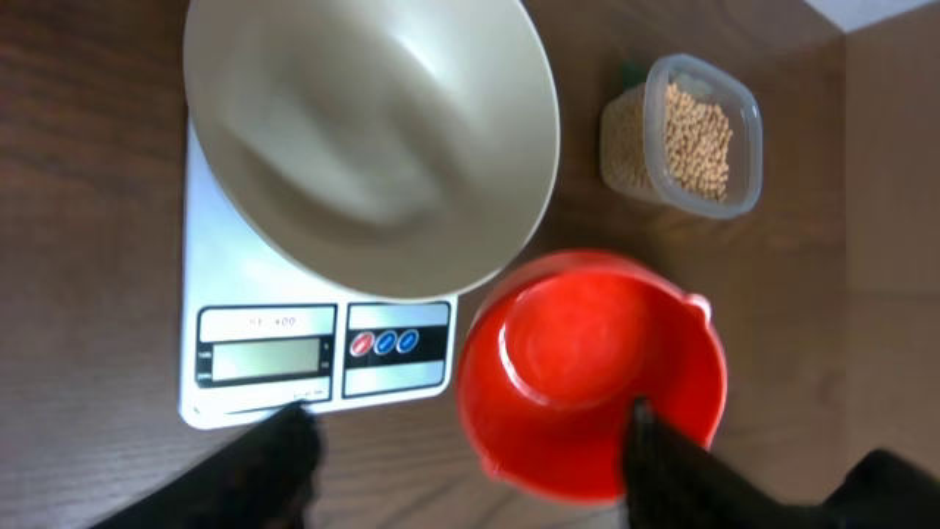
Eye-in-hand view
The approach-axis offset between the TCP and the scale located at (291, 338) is 13.6 cm.
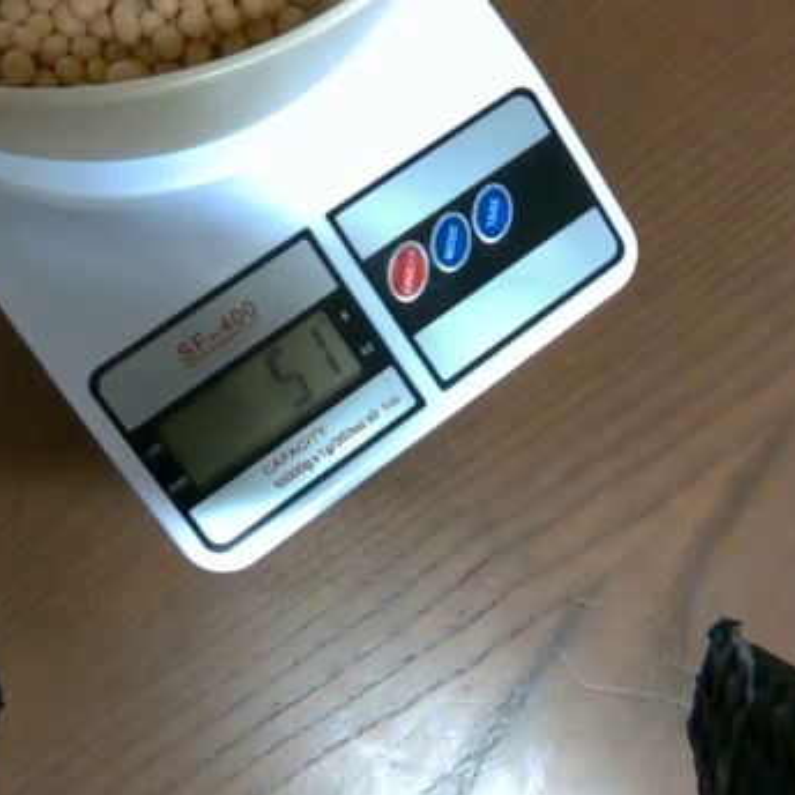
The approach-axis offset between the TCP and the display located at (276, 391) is 10.5 cm.
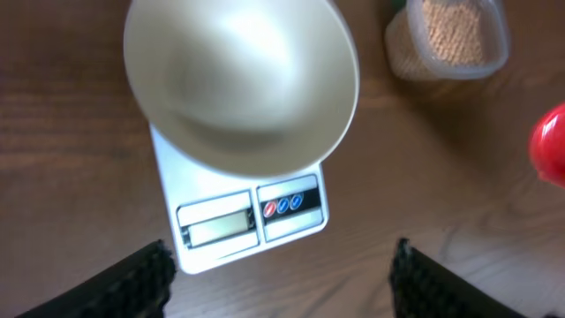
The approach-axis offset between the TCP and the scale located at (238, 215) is 14.4 cm.
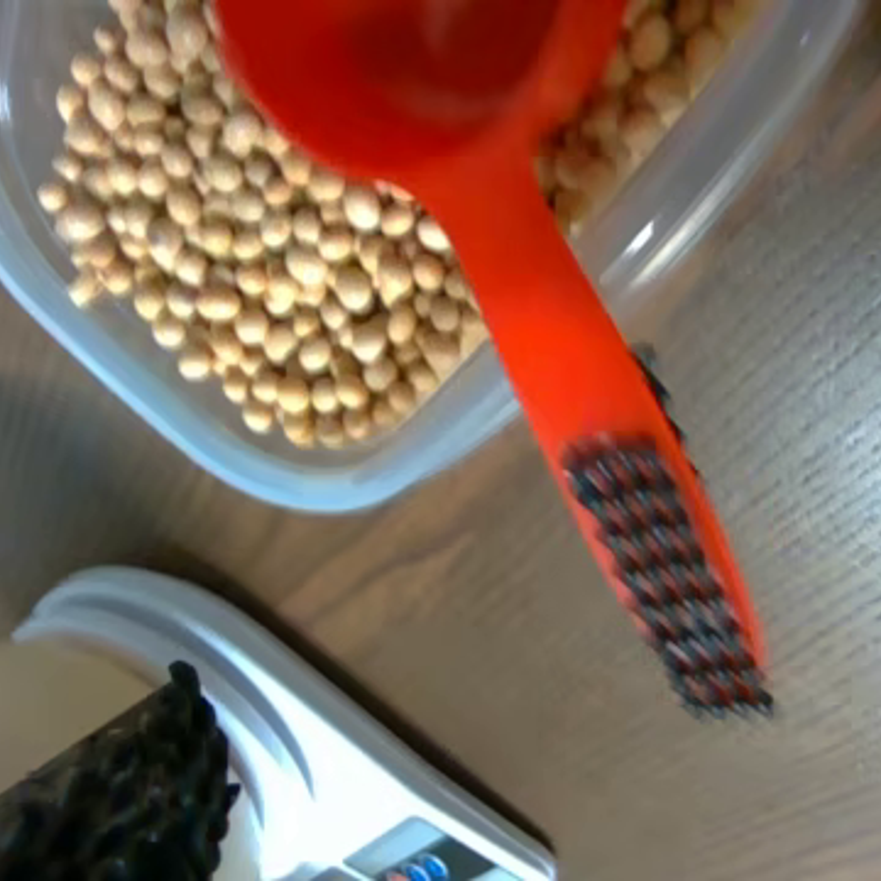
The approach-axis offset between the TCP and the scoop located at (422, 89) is 5.9 cm.
